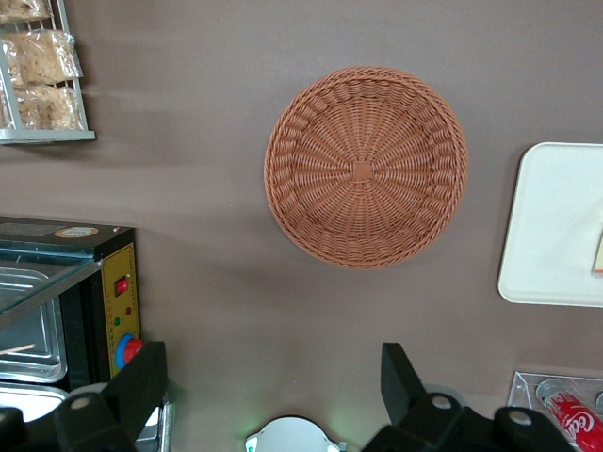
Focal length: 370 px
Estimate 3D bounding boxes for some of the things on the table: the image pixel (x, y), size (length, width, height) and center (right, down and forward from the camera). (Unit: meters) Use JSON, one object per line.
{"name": "round wicker basket", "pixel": [366, 168], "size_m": [0.283, 0.282, 0.060], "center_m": [0.094, -0.080, 0.555]}

